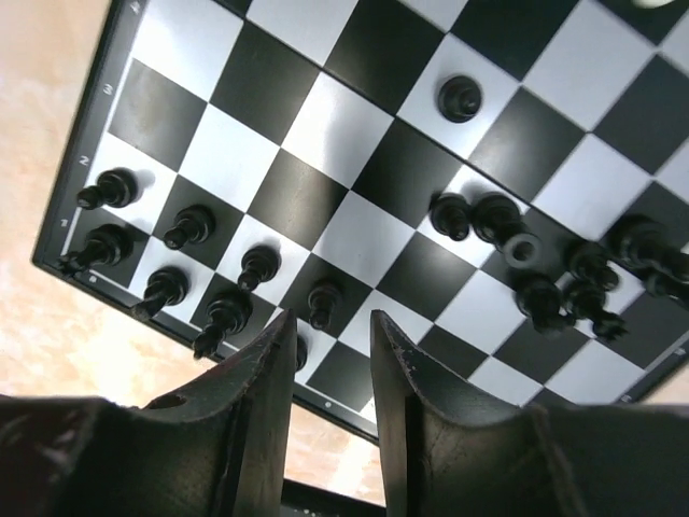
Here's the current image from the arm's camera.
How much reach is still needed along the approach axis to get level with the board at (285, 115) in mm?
64
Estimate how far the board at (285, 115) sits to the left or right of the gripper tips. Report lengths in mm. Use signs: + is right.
-18
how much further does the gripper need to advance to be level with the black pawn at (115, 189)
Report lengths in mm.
49
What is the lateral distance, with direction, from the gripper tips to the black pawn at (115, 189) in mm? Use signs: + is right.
-87
